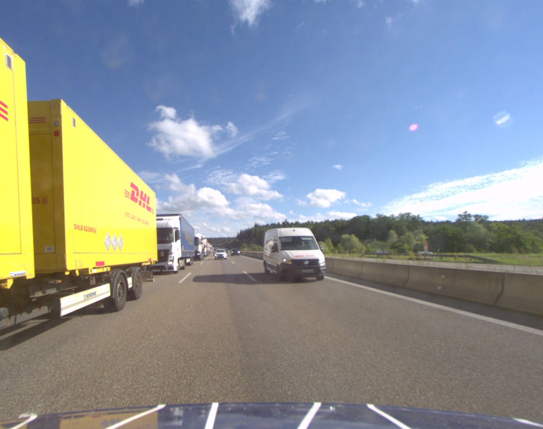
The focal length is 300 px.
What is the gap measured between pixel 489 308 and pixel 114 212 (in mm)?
9438

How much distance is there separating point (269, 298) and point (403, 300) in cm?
391

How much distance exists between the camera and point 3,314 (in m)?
4.10

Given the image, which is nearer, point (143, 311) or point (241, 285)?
point (143, 311)

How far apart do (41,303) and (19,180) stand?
231 centimetres

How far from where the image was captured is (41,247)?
4.21 m

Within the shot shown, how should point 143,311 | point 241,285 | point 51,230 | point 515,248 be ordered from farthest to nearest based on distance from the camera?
point 515,248 → point 241,285 → point 143,311 → point 51,230

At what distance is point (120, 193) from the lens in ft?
24.4

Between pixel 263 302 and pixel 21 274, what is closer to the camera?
pixel 21 274

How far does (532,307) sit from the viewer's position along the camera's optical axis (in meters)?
7.37

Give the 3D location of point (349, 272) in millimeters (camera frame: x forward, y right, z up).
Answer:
(16278, 3776, -3044)

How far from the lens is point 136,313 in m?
7.24

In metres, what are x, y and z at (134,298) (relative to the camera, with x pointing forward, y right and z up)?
(8.42, -4.24, -2.54)

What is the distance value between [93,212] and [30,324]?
2.49 m

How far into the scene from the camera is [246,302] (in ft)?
30.1

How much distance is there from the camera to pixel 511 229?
89.2 meters

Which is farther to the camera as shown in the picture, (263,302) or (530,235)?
(530,235)

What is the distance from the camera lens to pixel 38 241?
4.21m

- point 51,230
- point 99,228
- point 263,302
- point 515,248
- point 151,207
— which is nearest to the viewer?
point 51,230

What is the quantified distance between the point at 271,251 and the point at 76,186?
1146cm

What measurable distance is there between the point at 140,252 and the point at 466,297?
9430 millimetres

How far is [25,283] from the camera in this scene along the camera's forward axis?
10.7 ft

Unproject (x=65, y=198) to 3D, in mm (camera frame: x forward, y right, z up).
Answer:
(4554, -3444, 292)
